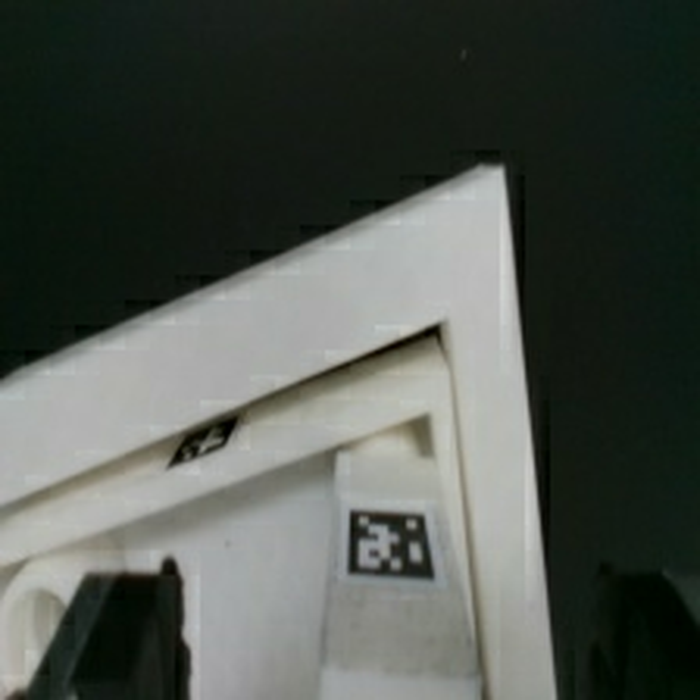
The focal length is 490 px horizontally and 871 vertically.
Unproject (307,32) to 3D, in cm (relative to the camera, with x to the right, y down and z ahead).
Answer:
(-1.5, -5.7, 16.2)

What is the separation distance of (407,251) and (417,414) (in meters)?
0.03

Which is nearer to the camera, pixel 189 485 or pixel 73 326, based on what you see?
pixel 189 485

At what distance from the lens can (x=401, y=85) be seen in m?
0.16

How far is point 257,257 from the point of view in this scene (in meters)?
0.17

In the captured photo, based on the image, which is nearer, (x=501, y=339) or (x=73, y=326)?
(x=501, y=339)

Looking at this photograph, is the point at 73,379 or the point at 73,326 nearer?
the point at 73,379

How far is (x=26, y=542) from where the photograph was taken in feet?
0.52

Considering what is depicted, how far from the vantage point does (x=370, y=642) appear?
0.321ft

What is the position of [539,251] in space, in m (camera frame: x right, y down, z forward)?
(0.063, -0.018, 0.169)

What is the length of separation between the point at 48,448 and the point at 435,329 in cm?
12.0

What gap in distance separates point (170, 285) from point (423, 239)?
89 millimetres

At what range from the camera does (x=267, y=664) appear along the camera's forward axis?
0.19 metres

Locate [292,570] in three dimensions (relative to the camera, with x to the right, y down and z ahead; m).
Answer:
(-0.023, 0.047, 0.182)

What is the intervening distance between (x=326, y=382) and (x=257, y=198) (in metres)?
0.05

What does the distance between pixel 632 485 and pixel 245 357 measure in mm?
139

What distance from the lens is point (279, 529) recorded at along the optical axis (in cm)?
18.0

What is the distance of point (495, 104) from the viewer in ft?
0.54

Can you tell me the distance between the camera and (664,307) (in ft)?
0.56

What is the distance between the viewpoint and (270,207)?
6.62 inches

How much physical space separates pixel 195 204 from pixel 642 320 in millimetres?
155
